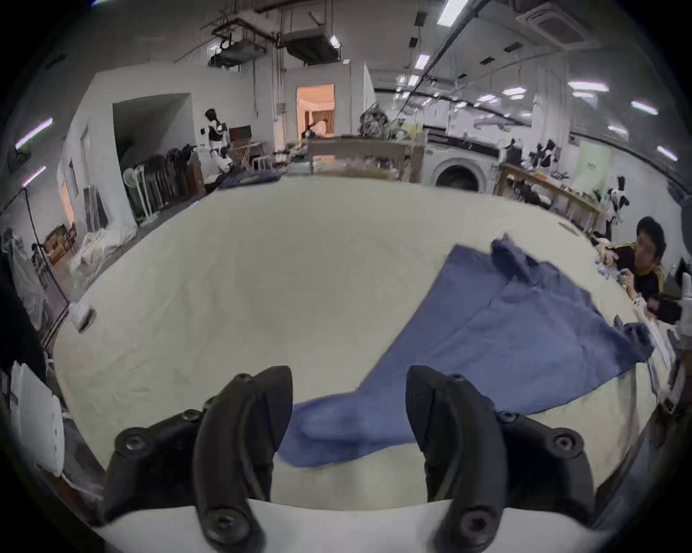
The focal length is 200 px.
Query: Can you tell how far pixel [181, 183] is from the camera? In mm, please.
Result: 3066
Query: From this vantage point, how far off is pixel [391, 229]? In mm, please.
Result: 461
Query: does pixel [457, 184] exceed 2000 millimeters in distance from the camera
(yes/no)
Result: no
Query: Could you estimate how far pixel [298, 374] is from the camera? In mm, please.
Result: 199
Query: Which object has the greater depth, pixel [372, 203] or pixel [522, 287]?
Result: pixel [372, 203]
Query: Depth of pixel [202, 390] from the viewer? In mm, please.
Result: 166
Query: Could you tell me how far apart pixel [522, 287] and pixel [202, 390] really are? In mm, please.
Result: 527
